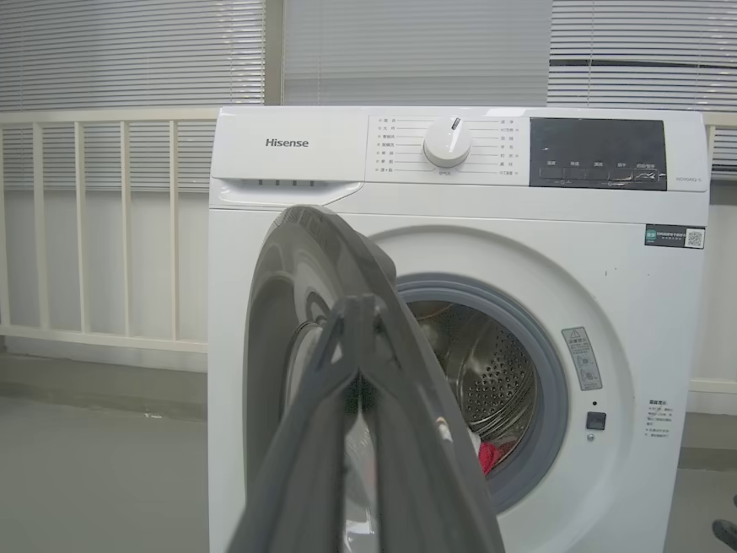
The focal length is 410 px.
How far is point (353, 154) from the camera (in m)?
0.500
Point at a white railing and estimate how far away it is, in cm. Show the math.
Location: (160, 115)
Edges: (82, 110), (90, 343)
Apparent size = √((90 - 82)² + (343 - 110)²) = 233 px
True size ≈ 81.3 cm
Depth = focal length · true size / apparent size = 410 · 81.3 / 233 = 143.1 cm
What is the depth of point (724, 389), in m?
1.277
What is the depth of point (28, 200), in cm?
146.3
